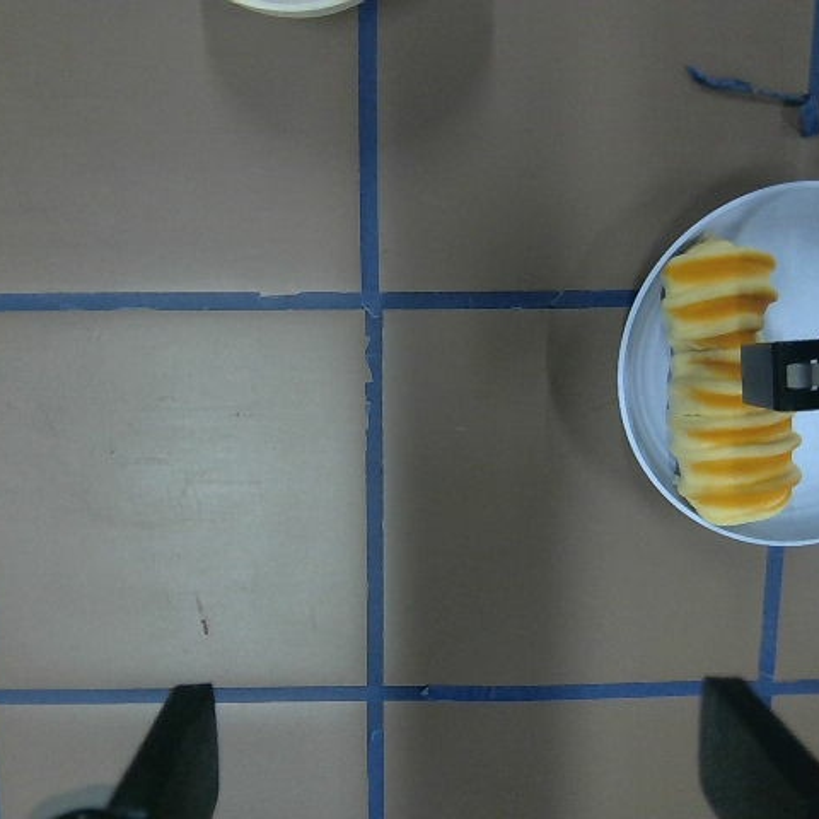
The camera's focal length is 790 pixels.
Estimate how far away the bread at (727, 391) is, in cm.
42.2
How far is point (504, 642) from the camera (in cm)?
48.3
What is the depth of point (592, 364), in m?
0.46
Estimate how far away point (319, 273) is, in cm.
44.3
